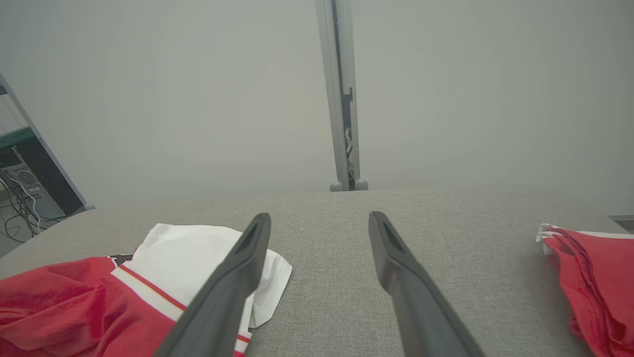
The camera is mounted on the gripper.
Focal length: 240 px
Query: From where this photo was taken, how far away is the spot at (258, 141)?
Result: approximately 714 mm
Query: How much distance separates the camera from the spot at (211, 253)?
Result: approximately 236 mm
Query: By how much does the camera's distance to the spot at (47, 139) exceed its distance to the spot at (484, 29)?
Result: approximately 252 mm
